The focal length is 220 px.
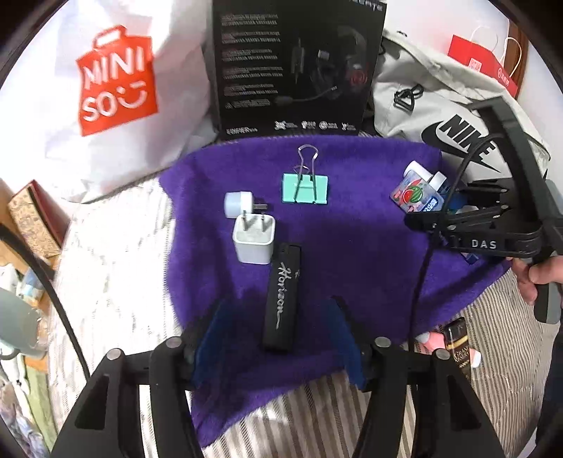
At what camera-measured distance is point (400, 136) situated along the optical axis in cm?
26.5

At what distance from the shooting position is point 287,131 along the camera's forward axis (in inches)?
10.67

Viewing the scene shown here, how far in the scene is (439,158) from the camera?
226 millimetres

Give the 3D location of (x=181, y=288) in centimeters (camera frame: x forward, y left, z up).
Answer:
(11.8, 5.7, -2.6)

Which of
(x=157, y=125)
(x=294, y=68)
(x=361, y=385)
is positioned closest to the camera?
(x=361, y=385)

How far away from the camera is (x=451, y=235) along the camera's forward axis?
12.5cm

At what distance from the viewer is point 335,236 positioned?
0.18 m

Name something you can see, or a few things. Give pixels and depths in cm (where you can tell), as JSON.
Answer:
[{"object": "black flat stick", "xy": [282, 296], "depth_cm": 13.9}, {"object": "Miniso shopping bag", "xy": [116, 81]}]

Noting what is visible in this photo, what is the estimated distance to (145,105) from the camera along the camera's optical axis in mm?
137

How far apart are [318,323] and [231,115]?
0.25m

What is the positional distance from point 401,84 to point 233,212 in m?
0.31

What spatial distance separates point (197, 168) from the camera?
186 millimetres

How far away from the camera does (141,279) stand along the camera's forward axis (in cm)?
15.8

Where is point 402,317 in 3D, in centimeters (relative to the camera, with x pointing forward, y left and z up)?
(14.2, -9.6, -5.7)

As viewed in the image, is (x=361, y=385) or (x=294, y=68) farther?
(x=294, y=68)

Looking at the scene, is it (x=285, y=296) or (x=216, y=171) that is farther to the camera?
(x=216, y=171)

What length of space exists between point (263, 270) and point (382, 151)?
21.1cm

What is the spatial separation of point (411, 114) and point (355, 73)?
104 mm
